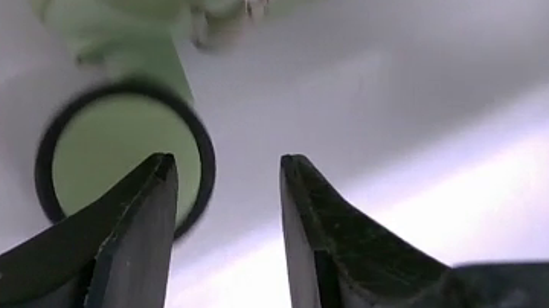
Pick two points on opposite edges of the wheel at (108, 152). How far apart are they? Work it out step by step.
True size ≈ 6.0 cm
Edges: (39, 143), (214, 167)
Size in the image = √((214 − 39)² + (167 − 143)²) = 177 px
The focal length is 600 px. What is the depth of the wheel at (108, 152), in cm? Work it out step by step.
Depth = focal length × true size ÷ size in the image = 600 × 6.0 ÷ 177 = 20.3 cm
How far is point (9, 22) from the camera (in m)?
0.218
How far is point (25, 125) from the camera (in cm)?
21.1
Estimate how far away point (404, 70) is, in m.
0.294
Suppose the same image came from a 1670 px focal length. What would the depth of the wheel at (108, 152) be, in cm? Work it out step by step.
Depth = focal length × true size ÷ size in the image = 1670 × 6.0 ÷ 177 = 56.6 cm
